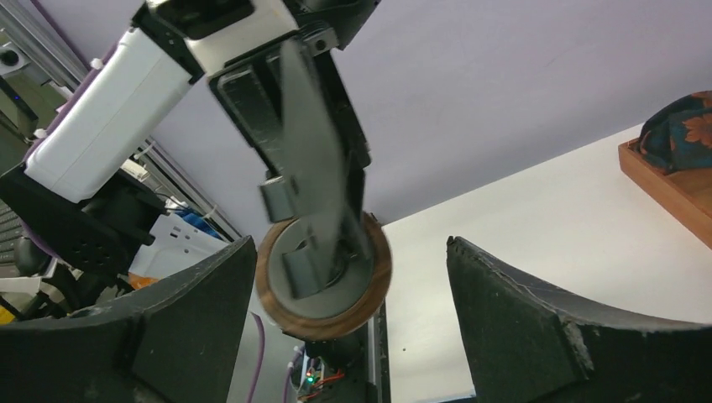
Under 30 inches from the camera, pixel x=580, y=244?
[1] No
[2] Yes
2
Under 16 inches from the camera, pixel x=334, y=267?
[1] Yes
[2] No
1
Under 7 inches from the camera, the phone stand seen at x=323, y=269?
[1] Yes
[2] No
2
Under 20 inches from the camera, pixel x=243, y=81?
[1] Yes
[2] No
1
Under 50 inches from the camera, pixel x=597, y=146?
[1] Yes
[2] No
1
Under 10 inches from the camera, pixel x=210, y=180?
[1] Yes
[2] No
2
